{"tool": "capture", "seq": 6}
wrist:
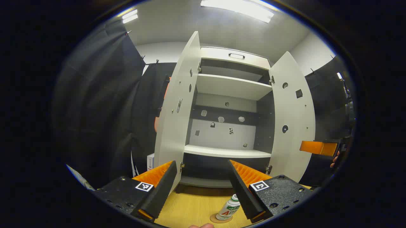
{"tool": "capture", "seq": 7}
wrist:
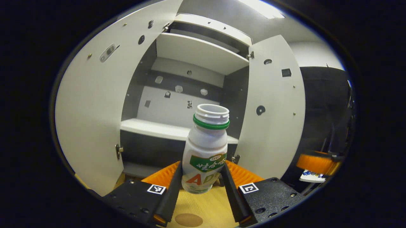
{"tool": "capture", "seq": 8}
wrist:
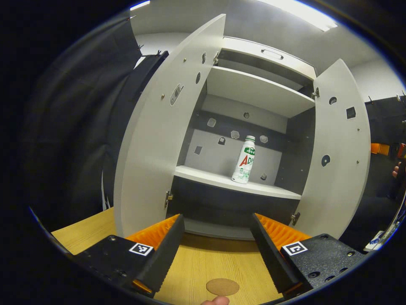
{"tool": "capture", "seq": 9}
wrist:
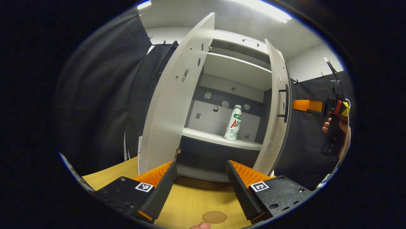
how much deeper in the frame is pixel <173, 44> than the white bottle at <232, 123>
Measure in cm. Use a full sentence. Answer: The range offset of pixel <173, 44> beyond the white bottle at <232, 123> is 39.9 cm.
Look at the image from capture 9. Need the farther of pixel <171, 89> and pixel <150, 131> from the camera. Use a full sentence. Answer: Of the pair pixel <171, 89> and pixel <150, 131>, the one farther out is pixel <171, 89>.
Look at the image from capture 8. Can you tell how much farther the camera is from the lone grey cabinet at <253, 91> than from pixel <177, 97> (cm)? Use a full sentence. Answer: Seen from the camera, the lone grey cabinet at <253, 91> lies further off than pixel <177, 97> by about 27.8 cm.
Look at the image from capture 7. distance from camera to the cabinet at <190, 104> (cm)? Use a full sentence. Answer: The camera is separated from the cabinet at <190, 104> by 61.3 cm.
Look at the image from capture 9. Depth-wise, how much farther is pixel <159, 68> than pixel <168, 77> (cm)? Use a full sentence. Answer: The range offset of pixel <159, 68> beyond pixel <168, 77> is 72.3 cm.
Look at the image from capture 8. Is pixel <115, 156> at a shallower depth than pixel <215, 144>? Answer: no
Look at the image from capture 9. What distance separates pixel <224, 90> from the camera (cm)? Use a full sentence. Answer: The distance from the camera to pixel <224, 90> is 67.0 cm.
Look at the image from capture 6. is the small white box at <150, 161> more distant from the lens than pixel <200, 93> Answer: no
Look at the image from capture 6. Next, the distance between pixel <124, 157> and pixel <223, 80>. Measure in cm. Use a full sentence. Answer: The distance from pixel <124, 157> to pixel <223, 80> is 106.0 cm.
